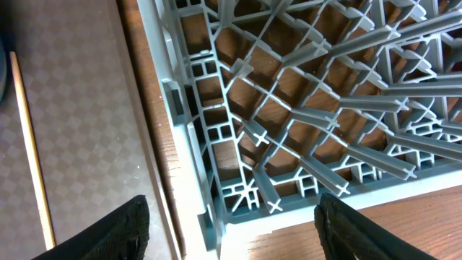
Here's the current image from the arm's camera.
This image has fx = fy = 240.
> Does the stick sit on the left-hand side of the gripper in this picture? Yes or no?
yes
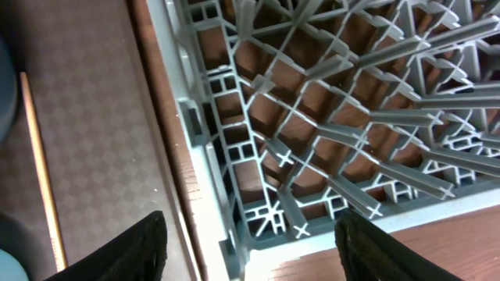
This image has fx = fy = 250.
> Does the stick sit on the left-hand side of the gripper in this picture? Yes or no?
yes
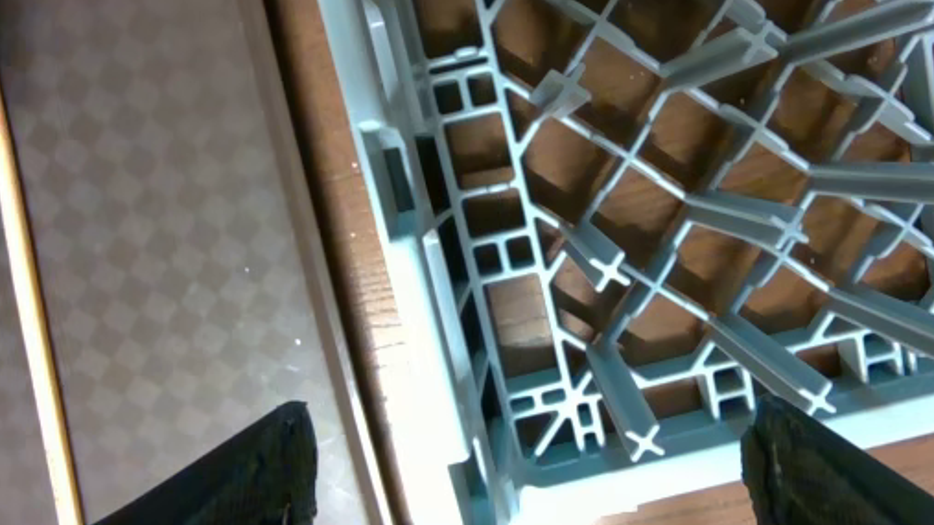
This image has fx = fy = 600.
> Does the stick sit on the left-hand side of the gripper in this picture? Yes or no?
yes
